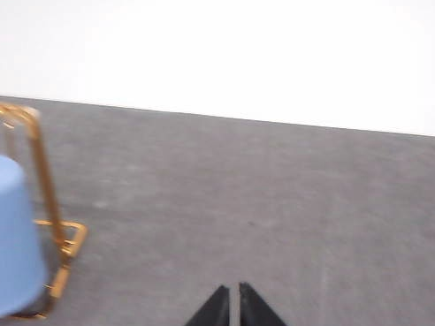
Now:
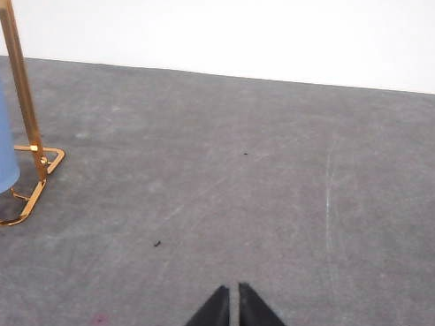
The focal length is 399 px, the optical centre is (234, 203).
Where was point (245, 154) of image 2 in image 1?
[250, 224]
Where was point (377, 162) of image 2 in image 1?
[374, 231]
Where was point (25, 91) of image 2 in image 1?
[51, 199]
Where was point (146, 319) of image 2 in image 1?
out of view
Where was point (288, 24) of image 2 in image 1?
[297, 73]
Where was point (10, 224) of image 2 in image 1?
[38, 317]
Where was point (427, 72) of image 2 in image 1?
[433, 118]
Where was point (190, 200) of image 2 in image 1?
[197, 283]
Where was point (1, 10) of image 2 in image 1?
[31, 139]
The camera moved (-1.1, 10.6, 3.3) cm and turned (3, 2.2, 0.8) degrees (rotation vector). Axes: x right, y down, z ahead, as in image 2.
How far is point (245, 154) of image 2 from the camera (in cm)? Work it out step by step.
In image 1: (250, 224)
Lens distortion: small
Without the rotation = (250, 224) rotated by (-3, -2.2, -0.8) degrees = (235, 245)
Disparity in y = 245 - 154 = 91 px
Pixels from centre = 245 - 203 = 42 px
Depth = (focal length × move down - pixels from centre × move ahead) / disparity = (399 × 10.6 - 42 × 3.3) / 91 = (4229.4 - 138.6) / 91 = 4090.8 / 91 = 45.0 cm
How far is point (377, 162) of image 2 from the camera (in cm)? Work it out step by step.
In image 1: (374, 231)
Lens distortion: small
Without the rotation = (374, 231) rotated by (-3, -2.2, -0.8) degrees = (358, 250)
Disparity in y = 250 - 162 = 88 px
Pixels from centre = 250 - 203 = 47 px
Depth = (focal length × move down - pixels from centre × move ahead) / disparity = (399 × 10.6 - 47 × 3.3) / 88 = (4229.4 - 155.1) / 88 = 4074.3 / 88 = 46.3 cm
